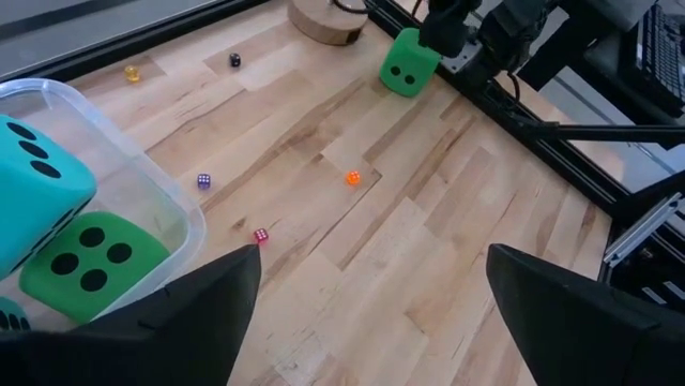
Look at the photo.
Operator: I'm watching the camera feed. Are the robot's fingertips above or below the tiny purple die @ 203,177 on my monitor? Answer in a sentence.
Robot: In the frame, the robot's fingertips are below the tiny purple die @ 203,177.
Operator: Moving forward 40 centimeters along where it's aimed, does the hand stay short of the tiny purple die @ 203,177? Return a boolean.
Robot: False
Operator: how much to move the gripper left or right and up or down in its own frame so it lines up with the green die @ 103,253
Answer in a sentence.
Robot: To line the gripper up with the green die @ 103,253 in its own frame, it should move 20.1 centimeters to the left and 8.0 centimeters down.
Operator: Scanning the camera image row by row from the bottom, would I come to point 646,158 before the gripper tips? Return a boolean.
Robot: False.
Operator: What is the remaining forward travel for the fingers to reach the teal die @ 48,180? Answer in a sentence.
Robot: The approach-axis offset between the TCP and the teal die @ 48,180 is 9.7 centimeters.
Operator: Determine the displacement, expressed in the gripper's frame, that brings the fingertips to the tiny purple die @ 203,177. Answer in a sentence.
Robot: In the end effector's own frame, reaching the tiny purple die @ 203,177 takes a move of 17.6 centimeters to the left, 6.2 centimeters down and 29.0 centimeters forward.
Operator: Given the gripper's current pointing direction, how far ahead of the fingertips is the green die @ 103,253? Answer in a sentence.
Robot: The gripper's remaining advance to be level with the green die @ 103,253 is 14.2 centimeters.
